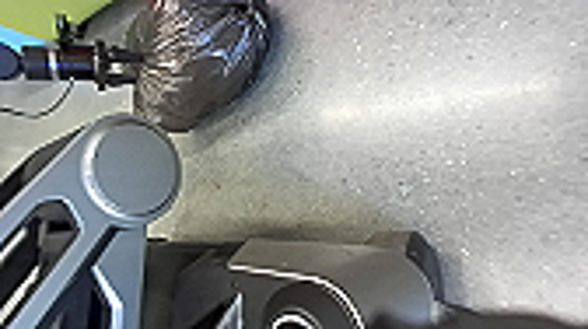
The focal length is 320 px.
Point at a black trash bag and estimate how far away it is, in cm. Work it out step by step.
Location: (201, 36)
Edges: (145, 66), (260, 66)
Span in pixels = 260 - 145 = 115 px
Physical span ≈ 21.2 cm
Distance from the camera = focal length * physical span / span in pixels = 320 * 21.2 / 115 = 59.0 cm
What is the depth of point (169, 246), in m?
0.47
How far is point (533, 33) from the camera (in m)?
0.42
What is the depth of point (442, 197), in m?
0.45
